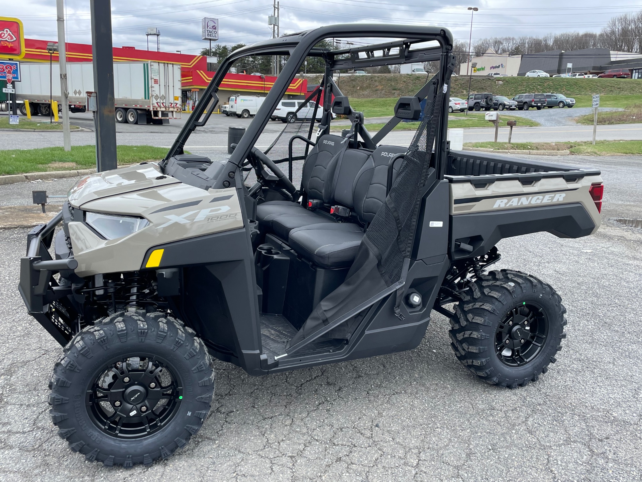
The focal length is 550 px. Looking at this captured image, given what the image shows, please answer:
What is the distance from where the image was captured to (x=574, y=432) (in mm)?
3070

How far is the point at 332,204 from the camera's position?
14.3ft

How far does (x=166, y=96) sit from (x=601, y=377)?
26114 mm

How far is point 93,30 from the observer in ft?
21.5

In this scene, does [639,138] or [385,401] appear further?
[639,138]

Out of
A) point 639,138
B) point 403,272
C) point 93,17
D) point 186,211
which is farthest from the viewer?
point 639,138

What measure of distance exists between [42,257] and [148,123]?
2714 cm

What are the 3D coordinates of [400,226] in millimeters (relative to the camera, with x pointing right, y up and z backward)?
(442, 79, -3035)

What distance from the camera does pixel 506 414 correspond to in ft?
10.6

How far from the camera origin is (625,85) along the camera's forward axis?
57.4 m

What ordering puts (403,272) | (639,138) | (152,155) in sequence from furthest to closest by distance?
(639,138) → (152,155) → (403,272)

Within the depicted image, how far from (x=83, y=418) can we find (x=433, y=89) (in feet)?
8.00

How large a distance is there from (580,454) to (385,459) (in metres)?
1.04

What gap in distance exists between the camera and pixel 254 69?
385 centimetres

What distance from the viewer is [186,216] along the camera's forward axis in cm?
258

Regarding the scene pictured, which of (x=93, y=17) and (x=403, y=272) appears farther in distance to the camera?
(x=93, y=17)

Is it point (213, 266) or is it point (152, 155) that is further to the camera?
point (152, 155)

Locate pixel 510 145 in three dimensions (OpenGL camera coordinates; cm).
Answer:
(624, 316, -1803)

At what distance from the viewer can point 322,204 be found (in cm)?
445

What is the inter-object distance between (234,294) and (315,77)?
2149mm

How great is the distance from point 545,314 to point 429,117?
5.12 ft

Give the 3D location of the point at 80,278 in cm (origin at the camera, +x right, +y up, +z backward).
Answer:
(-116, -18, -264)

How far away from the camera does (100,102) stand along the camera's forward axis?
22.8 feet
